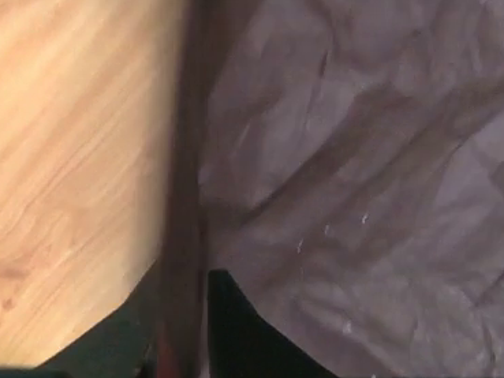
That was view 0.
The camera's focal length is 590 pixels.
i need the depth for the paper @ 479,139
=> 24.0cm
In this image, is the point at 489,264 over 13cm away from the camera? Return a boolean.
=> true
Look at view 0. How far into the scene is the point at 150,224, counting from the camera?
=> 27.2cm
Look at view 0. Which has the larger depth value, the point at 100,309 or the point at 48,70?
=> the point at 100,309
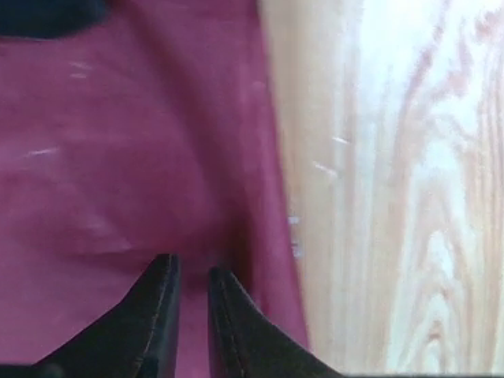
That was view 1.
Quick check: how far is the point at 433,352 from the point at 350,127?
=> 7.6cm
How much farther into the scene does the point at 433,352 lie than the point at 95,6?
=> 5.2cm
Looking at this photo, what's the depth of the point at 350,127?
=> 14.4cm
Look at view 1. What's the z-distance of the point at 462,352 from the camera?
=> 17.6cm
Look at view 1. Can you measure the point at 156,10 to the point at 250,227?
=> 5.8cm
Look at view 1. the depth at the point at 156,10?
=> 12.6cm
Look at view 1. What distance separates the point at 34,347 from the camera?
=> 16.4cm
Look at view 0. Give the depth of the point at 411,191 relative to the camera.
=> 25.1cm
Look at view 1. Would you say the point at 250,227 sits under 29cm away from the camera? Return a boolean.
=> true
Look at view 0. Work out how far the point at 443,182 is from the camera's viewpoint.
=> 24.8cm
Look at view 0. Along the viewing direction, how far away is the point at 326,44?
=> 23.0cm
